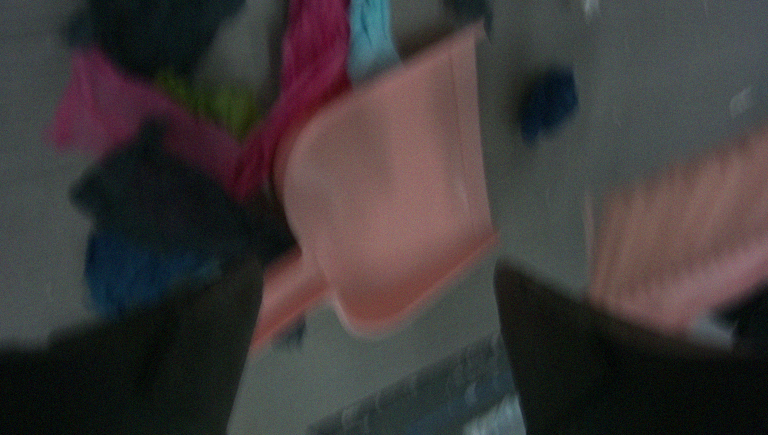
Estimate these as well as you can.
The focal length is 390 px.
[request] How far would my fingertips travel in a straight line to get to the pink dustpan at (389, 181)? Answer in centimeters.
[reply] 8.0 cm.
